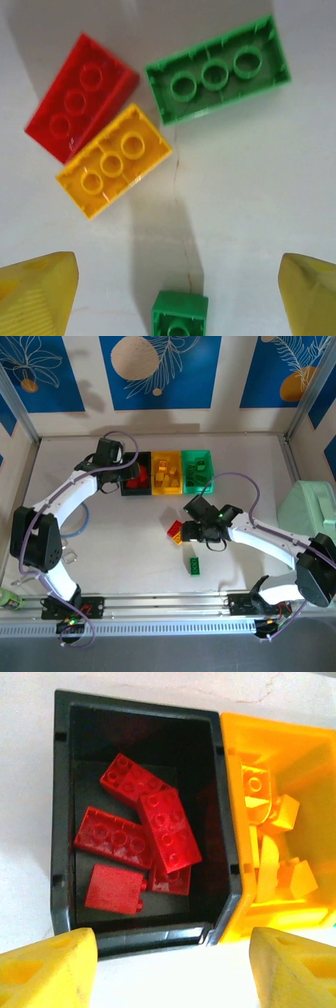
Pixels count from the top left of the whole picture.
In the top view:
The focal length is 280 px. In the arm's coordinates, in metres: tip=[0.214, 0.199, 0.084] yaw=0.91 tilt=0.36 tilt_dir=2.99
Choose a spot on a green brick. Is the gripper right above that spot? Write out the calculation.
Green brick: pixel (217, 70)
Spot straight below the gripper: (200, 205)
Offset right in the picture ≈ 0.009 m
Offset up in the picture ≈ 0.074 m
Picture right, in the arm's axes = (cos(yaw), sin(yaw)) = (cos(0.91), sin(0.91)) = (0.614, 0.790)
Picture up, in the arm's axes = (-sin(yaw), cos(yaw)) = (-0.790, 0.614)
Move = offset right × picture right + offset up × picture up = 0.009 × (0.614, 0.790) + 0.074 × (-0.790, 0.614) = (-0.053, 0.053) m
Target = tip + move = (0.214, 0.199) + (-0.053, 0.053) = (0.161, 0.252) m
Length of the move = √((-0.053)² + 0.053²) = 0.075 m
Lined up (within 0.02 m)? 0.075 ≥ 0.02, so no
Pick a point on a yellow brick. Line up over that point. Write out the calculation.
Yellow brick: pixel (113, 159)
Spot straight below the gripper: (200, 205)
Offset right in the picture ≈ -0.046 m
Offset up in the picture ≈ 0.029 m
Picture right, in the arm's axes = (cos(yaw), sin(yaw)) = (cos(0.91), sin(0.91)) = (0.614, 0.790)
Picture up, in the arm's axes = (-sin(yaw), cos(yaw)) = (-0.790, 0.614)
Move = offset right × picture right + offset up × picture up = -0.046 × (0.614, 0.790) + 0.029 × (-0.790, 0.614) = (-0.051, -0.019) m
Target = tip + move = (0.214, 0.199) + (-0.051, -0.019) = (0.163, 0.180) m
Length of the move = √((-0.051)² + (-0.019)²) = 0.054 m
Lined up to begin with (within 0.02 m)? 0.054 ≥ 0.02, so no
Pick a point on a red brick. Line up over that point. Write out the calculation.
Red brick: pixel (82, 105)
Spot straight below the gripper: (200, 205)
Offset right in the picture ≈ -0.063 m
Offset up in the picture ≈ 0.058 m
Picture right, in the arm's axes = (cos(yaw), sin(yaw)) = (cos(0.91), sin(0.91)) = (0.614, 0.790)
Picture up, in the arm's axes = (-sin(yaw), cos(yaw)) = (-0.790, 0.614)
Move = offset right × picture right + offset up × picture up = -0.063 × (0.614, 0.790) + 0.058 × (-0.790, 0.614) = (-0.085, -0.014) m
Target = tip + move = (0.214, 0.199) + (-0.085, -0.014) = (0.129, 0.185) m
Length of the move = √((-0.085)² + (-0.014)²) = 0.086 m
Lined up to begin with (within 0.02 m)? 0.086 ≥ 0.02, so no
